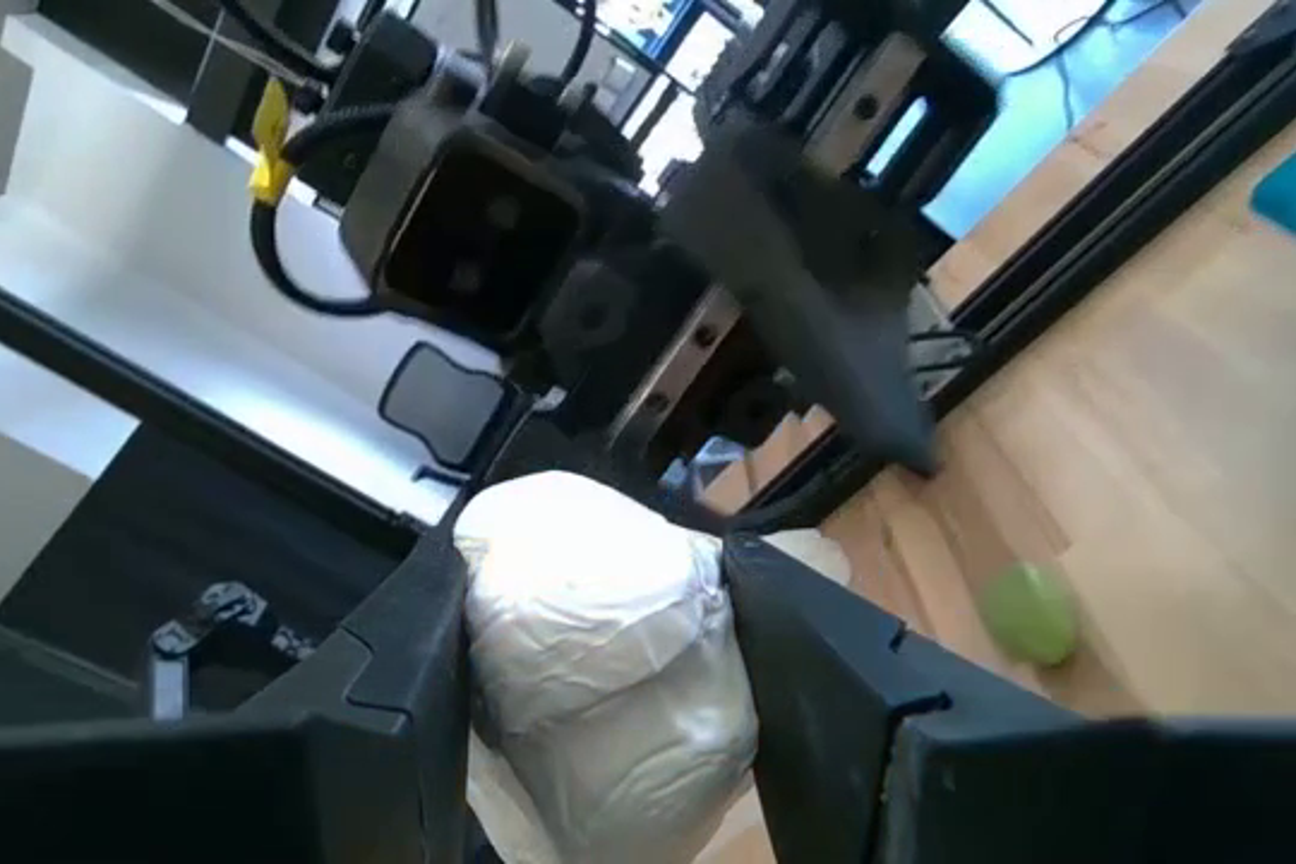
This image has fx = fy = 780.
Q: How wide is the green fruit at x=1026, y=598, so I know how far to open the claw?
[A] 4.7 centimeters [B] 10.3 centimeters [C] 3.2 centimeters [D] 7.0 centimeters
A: A
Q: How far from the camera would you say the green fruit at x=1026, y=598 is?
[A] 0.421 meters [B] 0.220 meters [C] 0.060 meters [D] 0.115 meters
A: A
